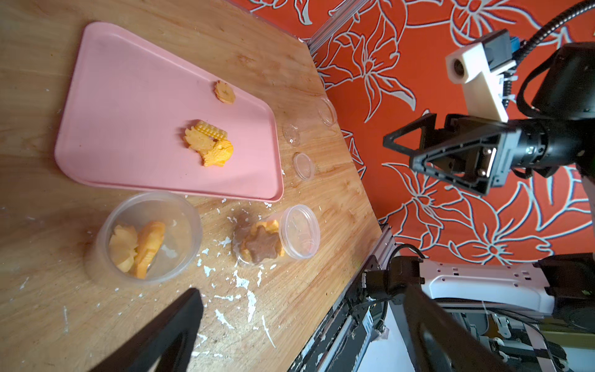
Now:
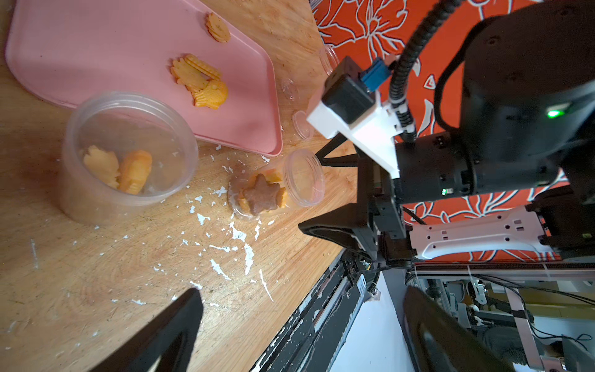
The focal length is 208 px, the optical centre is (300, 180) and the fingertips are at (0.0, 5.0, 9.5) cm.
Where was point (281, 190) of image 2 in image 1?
[280, 241]
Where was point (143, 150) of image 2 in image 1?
[157, 221]
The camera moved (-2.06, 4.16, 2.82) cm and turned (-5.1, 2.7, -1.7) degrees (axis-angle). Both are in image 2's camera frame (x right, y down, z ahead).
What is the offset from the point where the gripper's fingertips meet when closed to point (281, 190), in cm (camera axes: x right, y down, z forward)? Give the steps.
Match in image 1: (280, 241)
Lens distortion: small, but non-square pixels can throw off triangulation
Depth by eye ~ 26.2 cm
Right of the camera = (x - centre x) * depth / focal length = (281 - 300) * 26.2 / 208 = -2.4 cm
Down from the camera = (y - centre y) * depth / focal length = (190 - 180) * 26.2 / 208 = 1.3 cm
Offset = (right, down, depth) - fingertips = (-2.4, 1.3, 26.2) - (0.0, 5.0, 9.5) = (-2.4, -3.7, 16.7) cm
Is that point where the fingertips would close? no
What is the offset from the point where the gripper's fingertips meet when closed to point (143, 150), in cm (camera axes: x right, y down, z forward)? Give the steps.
Match in image 1: (157, 221)
Lens distortion: small, but non-square pixels can throw off triangulation
Depth by eye ~ 18.1 cm
Right of the camera ~ -13.8 cm
Down from the camera ~ -2.4 cm
Offset = (right, down, depth) - fingertips = (-13.8, -2.4, 18.1) - (0.0, 5.0, 9.5) = (-13.8, -7.4, 8.6) cm
Is that point where the fingertips would close? no
